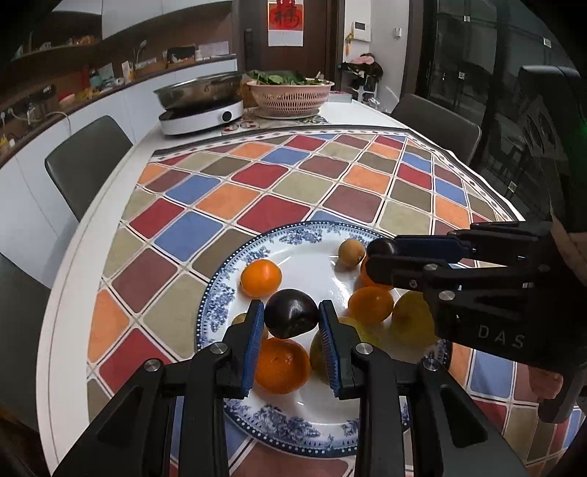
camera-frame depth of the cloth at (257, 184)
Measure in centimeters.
31.8 centimeters
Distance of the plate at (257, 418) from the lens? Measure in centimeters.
11.8 centimeters
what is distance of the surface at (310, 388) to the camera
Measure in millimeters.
140 millimeters
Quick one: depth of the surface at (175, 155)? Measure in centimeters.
41.5 centimeters
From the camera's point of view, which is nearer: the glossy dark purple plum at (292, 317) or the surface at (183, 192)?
the glossy dark purple plum at (292, 317)
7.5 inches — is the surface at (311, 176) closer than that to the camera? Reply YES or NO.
NO
